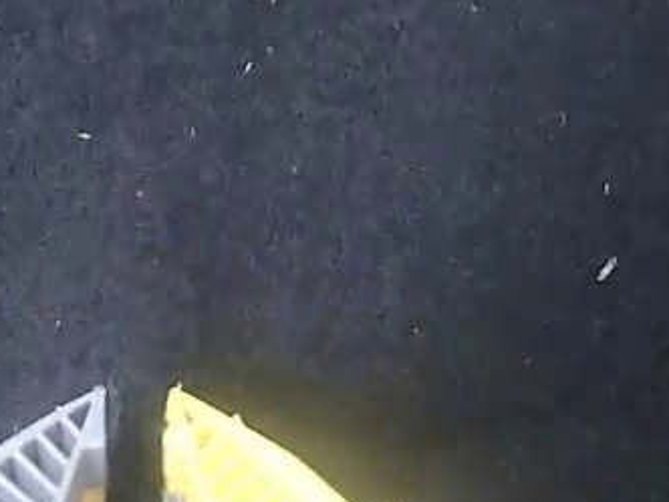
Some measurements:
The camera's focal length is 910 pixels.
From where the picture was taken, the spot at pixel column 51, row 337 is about 13 centimeters away.
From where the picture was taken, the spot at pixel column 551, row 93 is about 14 centimeters away.
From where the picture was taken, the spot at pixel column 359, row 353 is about 14 centimeters away.
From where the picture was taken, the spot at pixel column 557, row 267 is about 14 centimeters away.
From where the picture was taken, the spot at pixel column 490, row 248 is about 14 centimeters away.
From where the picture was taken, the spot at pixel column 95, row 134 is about 13 centimeters away.
